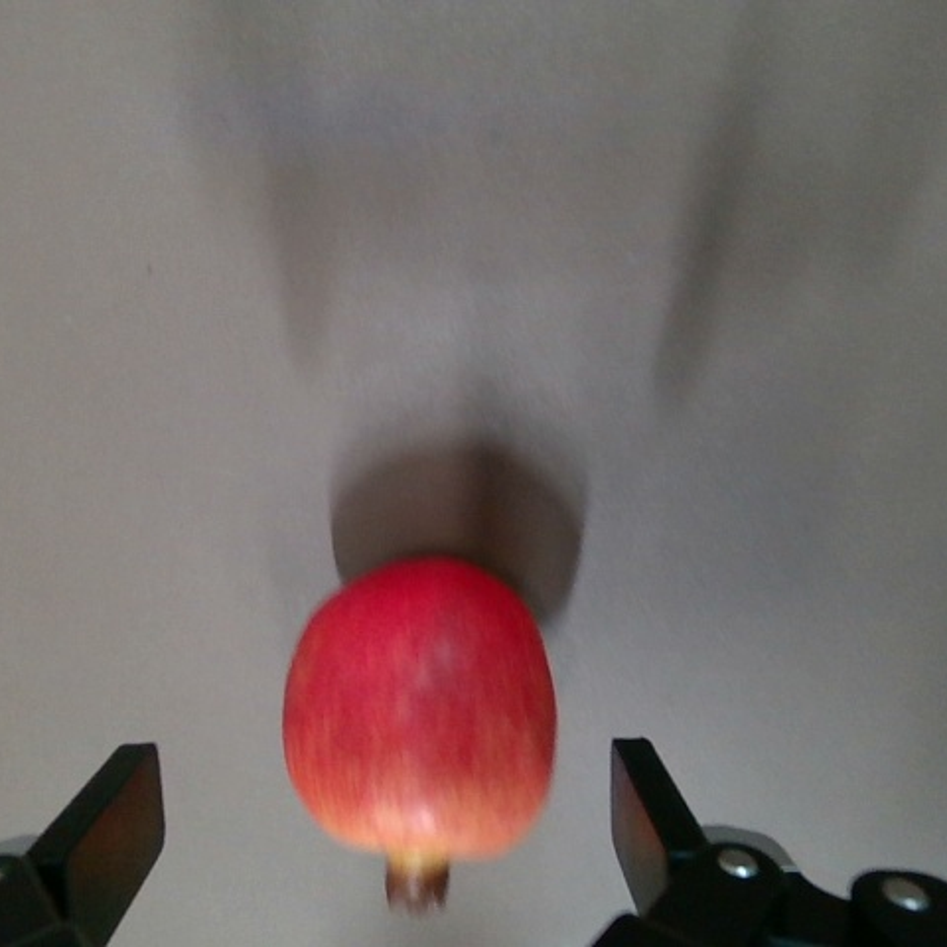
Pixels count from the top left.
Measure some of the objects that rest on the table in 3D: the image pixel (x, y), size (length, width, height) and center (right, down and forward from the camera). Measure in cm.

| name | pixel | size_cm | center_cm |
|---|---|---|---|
| red pomegranate | [421, 703] | [6.8, 5.8, 7.6] | [-0.9, 5.4, 19.8] |

